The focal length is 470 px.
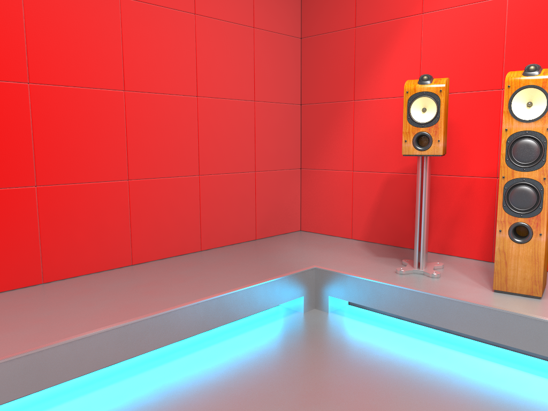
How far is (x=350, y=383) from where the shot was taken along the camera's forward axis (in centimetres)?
191

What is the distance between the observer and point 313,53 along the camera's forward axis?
11.7 feet

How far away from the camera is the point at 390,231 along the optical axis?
3.26 metres

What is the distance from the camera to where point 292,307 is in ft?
9.01

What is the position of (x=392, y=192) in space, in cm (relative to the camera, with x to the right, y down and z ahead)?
(80, -9, 322)

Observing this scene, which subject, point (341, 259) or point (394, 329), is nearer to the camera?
point (394, 329)

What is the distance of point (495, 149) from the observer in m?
2.73

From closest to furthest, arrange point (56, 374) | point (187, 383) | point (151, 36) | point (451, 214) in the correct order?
point (56, 374) < point (187, 383) < point (151, 36) < point (451, 214)

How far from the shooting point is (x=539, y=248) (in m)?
2.13

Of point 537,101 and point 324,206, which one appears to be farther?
point 324,206

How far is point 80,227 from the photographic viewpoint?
254 cm

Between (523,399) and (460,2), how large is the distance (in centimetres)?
217

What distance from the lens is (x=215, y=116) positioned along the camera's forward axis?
3.12 meters

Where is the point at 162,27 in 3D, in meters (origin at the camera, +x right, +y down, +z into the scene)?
(-0.65, -1.04, 2.79)

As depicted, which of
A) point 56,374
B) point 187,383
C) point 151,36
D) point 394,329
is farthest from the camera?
point 151,36

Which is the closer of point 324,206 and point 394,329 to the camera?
point 394,329

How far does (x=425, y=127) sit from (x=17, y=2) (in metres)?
2.16

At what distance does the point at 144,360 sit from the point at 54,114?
1293 mm

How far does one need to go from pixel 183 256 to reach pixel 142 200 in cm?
46

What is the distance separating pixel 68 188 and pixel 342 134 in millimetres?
1907

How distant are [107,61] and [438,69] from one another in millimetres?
1942

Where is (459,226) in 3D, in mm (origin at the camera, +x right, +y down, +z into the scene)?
(1141, 127, 2921)

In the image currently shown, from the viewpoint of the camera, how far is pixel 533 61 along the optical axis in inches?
100
